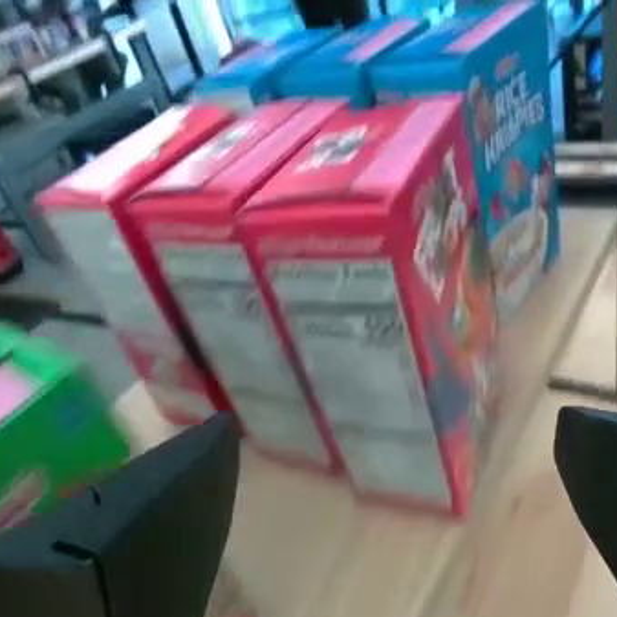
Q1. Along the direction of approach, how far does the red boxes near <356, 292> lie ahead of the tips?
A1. 5.2 cm in the pointing direction.

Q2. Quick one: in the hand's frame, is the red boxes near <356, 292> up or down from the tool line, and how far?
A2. 1.3 cm up relative to the gripper axis.

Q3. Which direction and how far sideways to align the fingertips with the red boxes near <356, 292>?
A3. 0.6 cm to the left, roughly.

